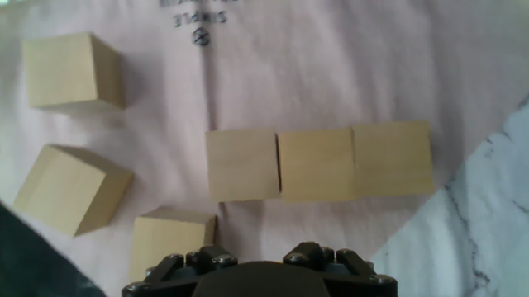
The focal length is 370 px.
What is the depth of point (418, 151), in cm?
30.3
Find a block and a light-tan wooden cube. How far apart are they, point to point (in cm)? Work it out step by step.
Block: at (76, 184), depth ≈ 30.9 cm
Light-tan wooden cube: at (243, 172), depth ≈ 30.7 cm
Offset across the image ≈ 13.8 cm
Depth offset = 30.9 - 30.7 = 0.2 cm
Total distance = sqrt(offset across the image^2 + depth offset^2) = sqrt(13.8^2 + 0.2^2) = 13.8 cm
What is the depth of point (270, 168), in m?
0.306
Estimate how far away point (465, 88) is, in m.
0.363
